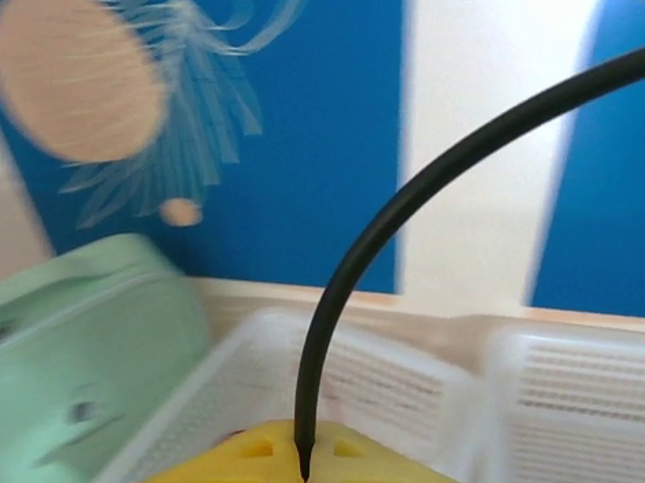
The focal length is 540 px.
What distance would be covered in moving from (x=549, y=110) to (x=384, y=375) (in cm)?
50.6

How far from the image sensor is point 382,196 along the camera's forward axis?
499 millimetres

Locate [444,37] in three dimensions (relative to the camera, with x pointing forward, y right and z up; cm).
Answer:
(40.7, 9.0, 15.1)

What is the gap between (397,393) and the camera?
0.546 metres

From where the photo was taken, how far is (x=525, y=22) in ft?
1.285

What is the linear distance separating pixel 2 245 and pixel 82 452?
0.970 feet

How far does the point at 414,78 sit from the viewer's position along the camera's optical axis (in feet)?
1.411

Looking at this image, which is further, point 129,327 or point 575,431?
point 575,431

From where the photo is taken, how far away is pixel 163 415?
0.484 meters

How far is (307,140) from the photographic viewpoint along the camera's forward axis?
1.575 feet

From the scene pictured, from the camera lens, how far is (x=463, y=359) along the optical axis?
1.892 feet

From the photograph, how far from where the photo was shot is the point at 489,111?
1.422ft

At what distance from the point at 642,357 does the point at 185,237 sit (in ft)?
1.550

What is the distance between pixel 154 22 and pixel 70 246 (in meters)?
0.301

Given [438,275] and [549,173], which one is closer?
[549,173]

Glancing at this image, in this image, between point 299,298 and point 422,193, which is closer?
point 422,193

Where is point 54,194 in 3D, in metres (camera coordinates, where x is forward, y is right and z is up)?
(0.574, -0.293, 0.051)
